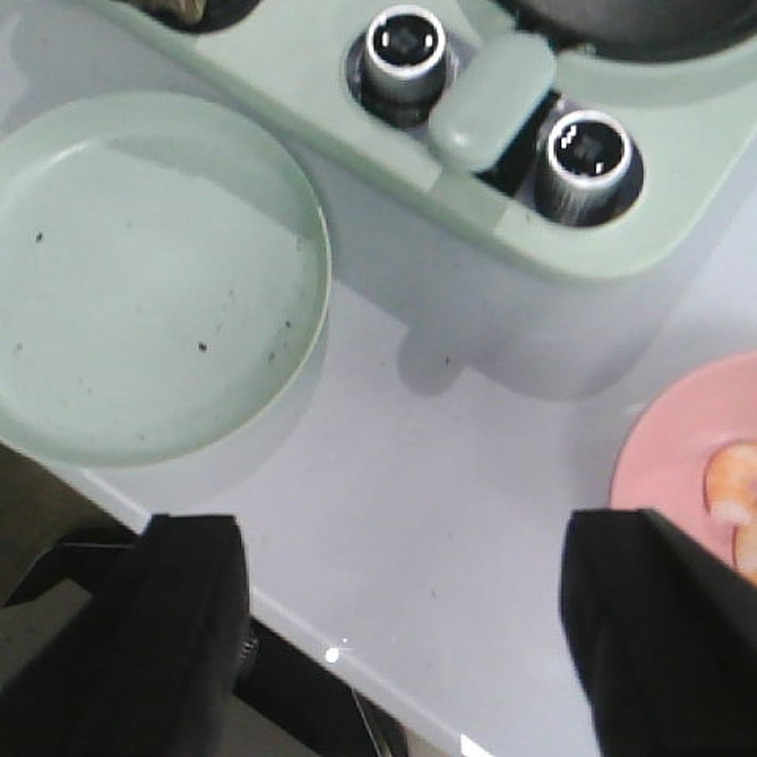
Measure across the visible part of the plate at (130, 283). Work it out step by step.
Physical span: about 17.6 cm
Opposite edges: (91, 100), (163, 459)
Span in the image = sqrt((163 - 91)^2 + (459 - 100)^2) = 366 px
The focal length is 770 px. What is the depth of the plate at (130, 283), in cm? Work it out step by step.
Distance from the camera = focal length * physical span / span in the image = 770 * 17.6 / 366 = 37.0 cm
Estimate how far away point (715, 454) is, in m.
0.338
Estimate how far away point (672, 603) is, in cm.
8.7
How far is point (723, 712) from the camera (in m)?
0.072
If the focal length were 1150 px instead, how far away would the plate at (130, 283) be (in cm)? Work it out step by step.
Distance from the camera = focal length * physical span / span in the image = 1150 * 17.6 / 366 = 55.3 cm
